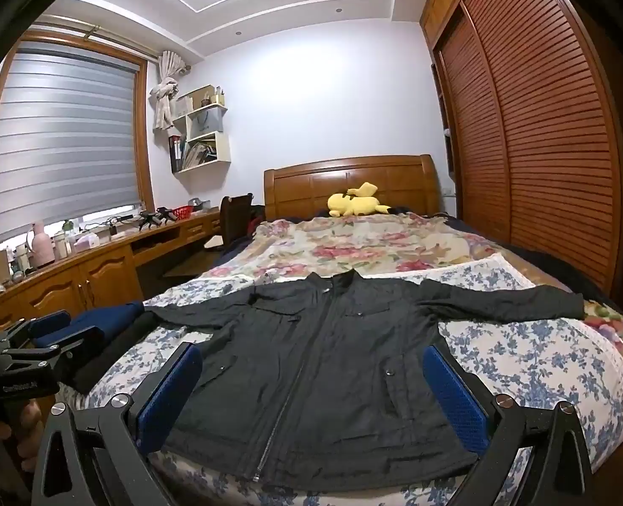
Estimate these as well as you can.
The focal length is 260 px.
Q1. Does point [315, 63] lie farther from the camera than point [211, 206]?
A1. No.

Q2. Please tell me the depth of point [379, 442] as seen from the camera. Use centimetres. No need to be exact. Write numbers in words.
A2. Twenty-three centimetres.

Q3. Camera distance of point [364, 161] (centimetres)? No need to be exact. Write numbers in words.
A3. Two hundred one centimetres.

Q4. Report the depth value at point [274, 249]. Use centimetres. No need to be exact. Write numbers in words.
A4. One hundred forty-four centimetres.

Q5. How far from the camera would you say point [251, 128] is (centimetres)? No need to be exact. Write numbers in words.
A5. Two hundred twelve centimetres.

